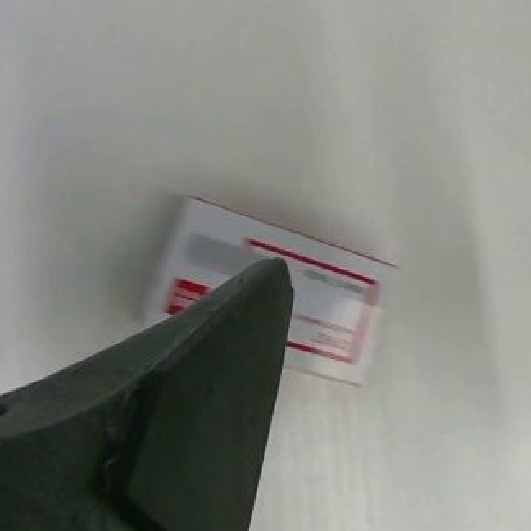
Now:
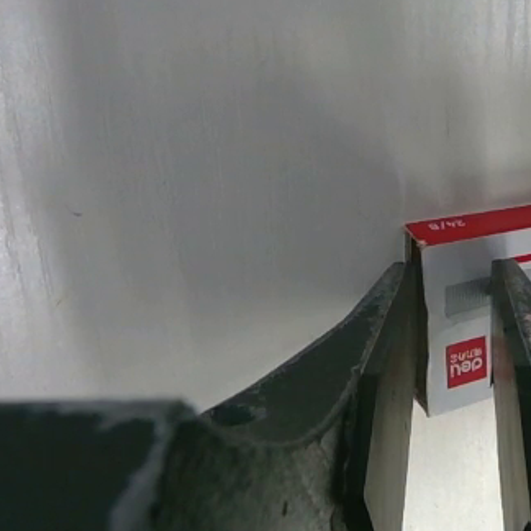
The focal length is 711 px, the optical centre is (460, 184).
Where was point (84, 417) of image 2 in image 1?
on the gripper
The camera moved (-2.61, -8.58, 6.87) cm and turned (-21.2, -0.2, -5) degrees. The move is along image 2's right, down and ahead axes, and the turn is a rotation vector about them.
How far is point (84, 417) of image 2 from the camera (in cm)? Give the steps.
Same point in image 1: it moves with the camera, so can't triangulate
Depth ~ 3.4 cm
